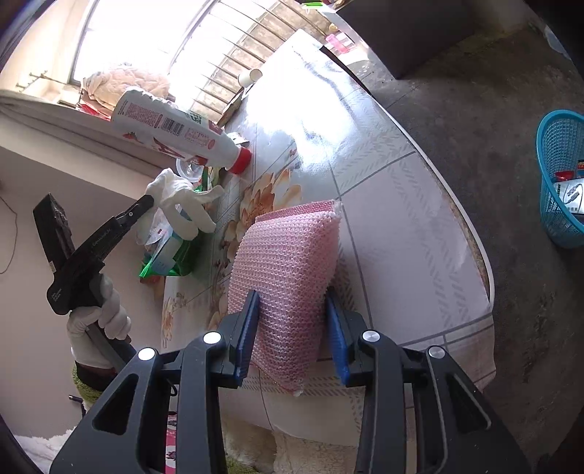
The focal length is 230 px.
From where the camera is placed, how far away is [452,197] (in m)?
0.088

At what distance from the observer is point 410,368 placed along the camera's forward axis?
0.061 meters

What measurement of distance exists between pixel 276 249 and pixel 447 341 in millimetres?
97

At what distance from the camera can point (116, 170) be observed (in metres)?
1.055

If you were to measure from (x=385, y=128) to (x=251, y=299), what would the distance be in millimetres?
136

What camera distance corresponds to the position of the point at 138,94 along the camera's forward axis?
0.174 m

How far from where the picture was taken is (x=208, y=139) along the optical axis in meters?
0.243

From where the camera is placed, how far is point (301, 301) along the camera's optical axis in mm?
101

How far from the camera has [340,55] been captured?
109.9 centimetres

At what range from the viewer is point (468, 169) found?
0.458 metres

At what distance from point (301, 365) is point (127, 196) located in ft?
4.703

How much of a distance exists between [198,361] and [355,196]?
0.398ft

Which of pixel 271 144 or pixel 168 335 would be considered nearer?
pixel 271 144

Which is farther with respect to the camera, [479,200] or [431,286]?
[479,200]

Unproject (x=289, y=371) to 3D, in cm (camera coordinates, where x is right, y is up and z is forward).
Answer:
(0.0, -6.3, 9.5)

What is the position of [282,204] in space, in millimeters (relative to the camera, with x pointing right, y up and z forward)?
(-7, 32, 195)

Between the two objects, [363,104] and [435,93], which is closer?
[363,104]
